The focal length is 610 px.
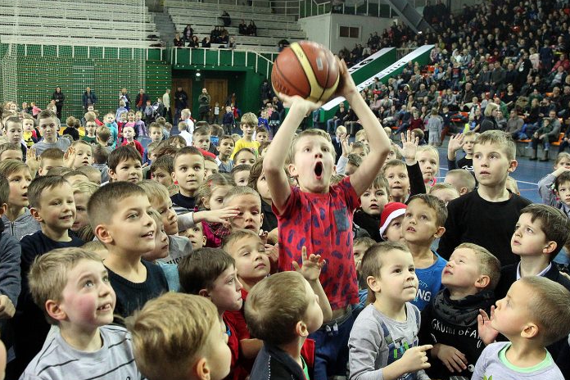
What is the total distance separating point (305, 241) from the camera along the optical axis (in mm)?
3087

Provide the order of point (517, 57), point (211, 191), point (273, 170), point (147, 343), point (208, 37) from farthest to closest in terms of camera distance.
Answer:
point (208, 37) > point (517, 57) > point (211, 191) > point (273, 170) > point (147, 343)

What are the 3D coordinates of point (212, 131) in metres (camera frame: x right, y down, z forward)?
(-1.39, -1.12, 11.62)

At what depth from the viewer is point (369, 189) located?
4.90m

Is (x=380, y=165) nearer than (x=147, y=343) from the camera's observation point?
No

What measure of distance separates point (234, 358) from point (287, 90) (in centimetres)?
152

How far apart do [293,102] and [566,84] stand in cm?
1788

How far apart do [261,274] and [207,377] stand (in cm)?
122

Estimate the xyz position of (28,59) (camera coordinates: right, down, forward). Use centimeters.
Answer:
(-1018, -518, 2387)

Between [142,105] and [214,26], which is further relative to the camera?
[214,26]

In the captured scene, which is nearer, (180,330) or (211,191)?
(180,330)

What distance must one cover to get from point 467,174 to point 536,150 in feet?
41.7

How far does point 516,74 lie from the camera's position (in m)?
20.7

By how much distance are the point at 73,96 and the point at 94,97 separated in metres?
1.13

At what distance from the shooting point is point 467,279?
326cm

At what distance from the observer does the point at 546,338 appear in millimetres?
2617

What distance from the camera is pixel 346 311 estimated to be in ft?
10.5

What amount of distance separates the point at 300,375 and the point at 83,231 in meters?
2.10

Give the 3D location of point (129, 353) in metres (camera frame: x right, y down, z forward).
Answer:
(-0.62, 0.65, 2.42)

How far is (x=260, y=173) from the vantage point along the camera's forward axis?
16.4 ft

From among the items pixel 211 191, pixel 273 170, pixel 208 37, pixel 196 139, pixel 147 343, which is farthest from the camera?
pixel 208 37

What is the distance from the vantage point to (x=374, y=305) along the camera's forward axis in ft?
10.1

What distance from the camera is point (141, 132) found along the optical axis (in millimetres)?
16363
